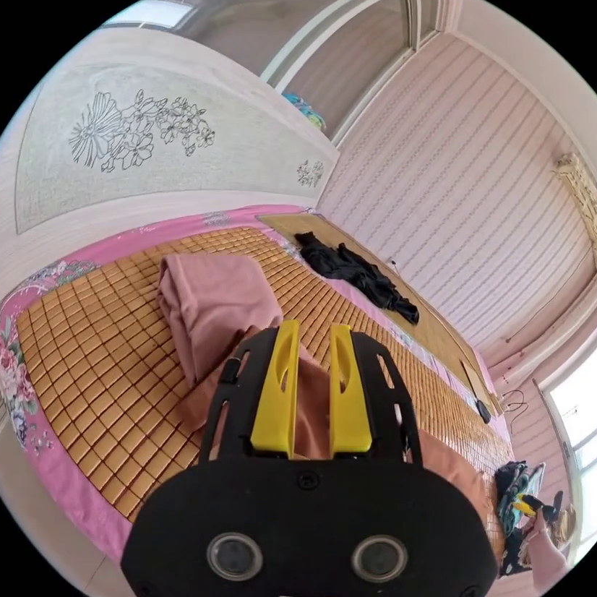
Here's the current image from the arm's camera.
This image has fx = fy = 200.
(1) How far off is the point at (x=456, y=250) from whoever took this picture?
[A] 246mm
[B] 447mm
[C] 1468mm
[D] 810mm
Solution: C
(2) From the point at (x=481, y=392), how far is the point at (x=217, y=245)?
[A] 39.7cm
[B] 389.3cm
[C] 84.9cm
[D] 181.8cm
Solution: D
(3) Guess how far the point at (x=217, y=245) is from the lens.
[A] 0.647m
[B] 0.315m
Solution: A
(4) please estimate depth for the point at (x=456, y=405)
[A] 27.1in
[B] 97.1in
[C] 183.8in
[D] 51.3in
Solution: A
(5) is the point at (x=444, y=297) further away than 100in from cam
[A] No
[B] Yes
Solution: A
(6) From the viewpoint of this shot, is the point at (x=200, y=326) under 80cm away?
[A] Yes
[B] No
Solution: A
